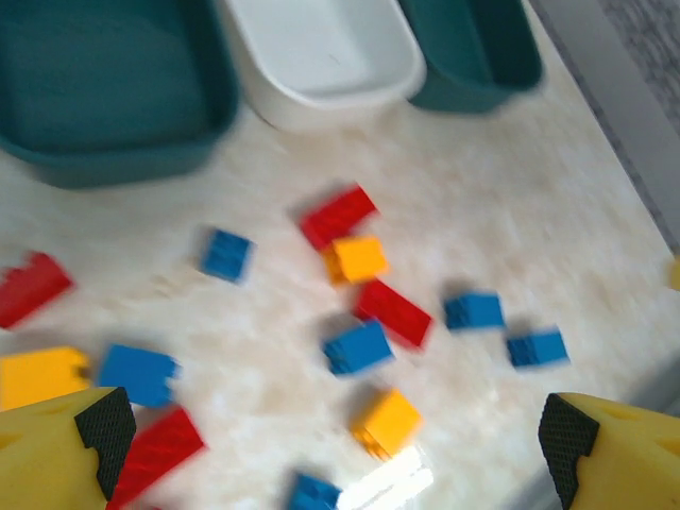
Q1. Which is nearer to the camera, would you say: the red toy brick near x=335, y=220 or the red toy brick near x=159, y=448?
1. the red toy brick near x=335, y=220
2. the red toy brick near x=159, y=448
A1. 2

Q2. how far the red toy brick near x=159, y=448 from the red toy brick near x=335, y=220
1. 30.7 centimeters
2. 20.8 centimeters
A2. 2

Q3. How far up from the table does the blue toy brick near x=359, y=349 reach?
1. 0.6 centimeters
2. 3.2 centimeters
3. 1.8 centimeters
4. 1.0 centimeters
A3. 2

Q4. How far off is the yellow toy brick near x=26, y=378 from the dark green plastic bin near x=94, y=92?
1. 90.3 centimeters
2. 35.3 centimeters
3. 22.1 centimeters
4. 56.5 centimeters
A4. 3

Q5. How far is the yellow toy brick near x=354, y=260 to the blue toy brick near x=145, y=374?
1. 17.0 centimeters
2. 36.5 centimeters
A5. 1

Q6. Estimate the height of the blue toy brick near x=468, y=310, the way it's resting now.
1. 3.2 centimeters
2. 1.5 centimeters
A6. 1

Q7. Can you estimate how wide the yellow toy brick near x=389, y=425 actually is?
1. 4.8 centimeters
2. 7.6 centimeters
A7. 1

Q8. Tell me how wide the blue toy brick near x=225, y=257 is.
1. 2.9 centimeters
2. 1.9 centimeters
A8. 1

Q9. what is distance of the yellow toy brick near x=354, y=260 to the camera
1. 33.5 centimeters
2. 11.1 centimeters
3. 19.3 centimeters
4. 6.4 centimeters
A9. 1

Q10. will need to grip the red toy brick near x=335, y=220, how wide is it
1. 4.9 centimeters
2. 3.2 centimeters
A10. 2

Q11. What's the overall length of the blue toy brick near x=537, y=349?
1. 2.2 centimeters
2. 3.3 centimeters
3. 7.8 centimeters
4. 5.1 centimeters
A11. 4

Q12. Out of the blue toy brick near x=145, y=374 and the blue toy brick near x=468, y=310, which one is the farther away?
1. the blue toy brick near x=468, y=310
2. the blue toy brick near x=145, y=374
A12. 1

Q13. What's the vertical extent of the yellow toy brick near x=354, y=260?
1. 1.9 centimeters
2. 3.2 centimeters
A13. 2

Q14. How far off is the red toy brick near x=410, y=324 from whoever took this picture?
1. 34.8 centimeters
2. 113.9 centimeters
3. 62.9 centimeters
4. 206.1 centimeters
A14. 1

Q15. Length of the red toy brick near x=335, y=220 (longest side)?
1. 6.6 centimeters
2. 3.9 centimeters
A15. 1

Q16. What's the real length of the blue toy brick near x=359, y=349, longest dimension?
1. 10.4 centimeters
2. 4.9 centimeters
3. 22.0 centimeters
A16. 2

